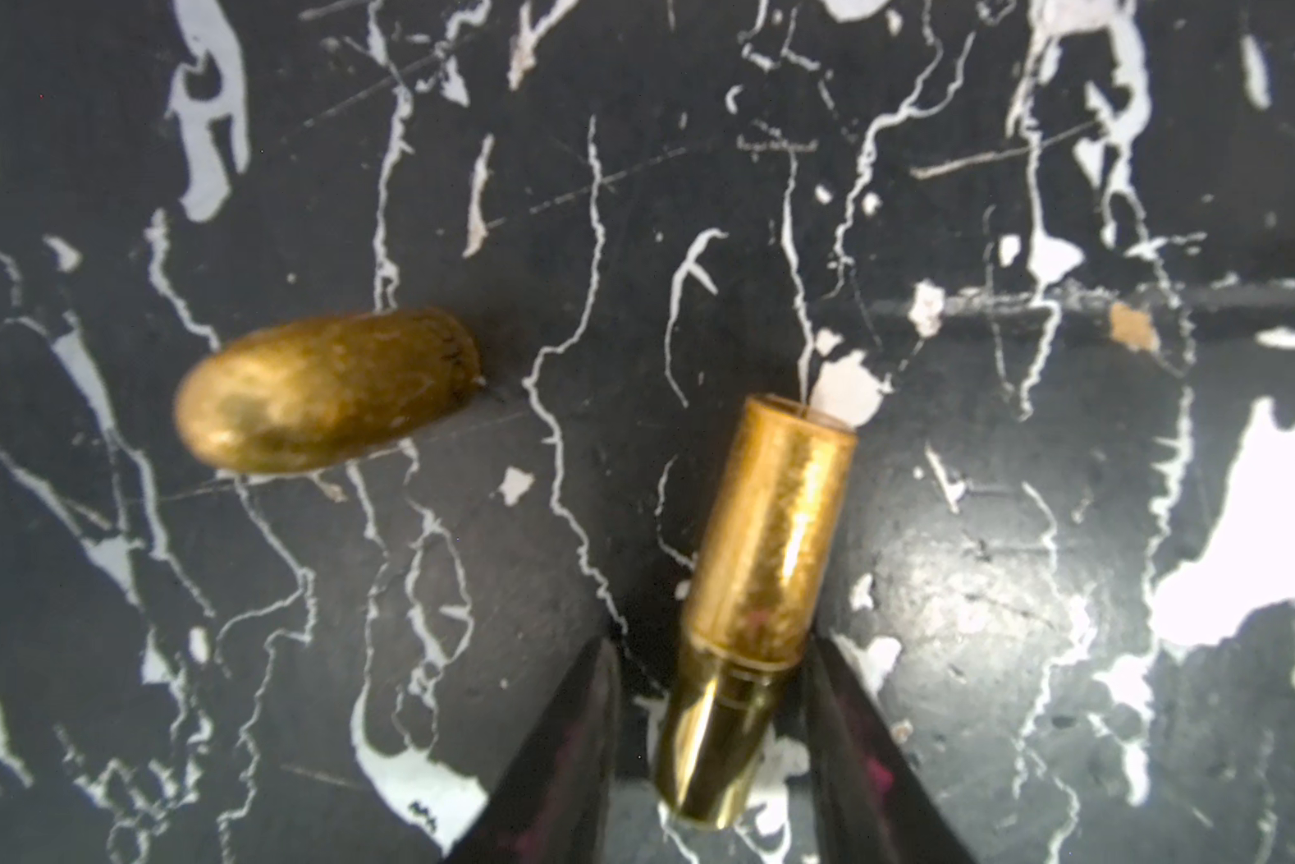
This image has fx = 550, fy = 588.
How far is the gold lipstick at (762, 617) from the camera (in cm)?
8.2
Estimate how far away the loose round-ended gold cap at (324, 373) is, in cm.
6.4
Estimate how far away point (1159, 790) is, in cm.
9.7
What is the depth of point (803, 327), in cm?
9.0
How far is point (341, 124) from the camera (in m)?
0.090
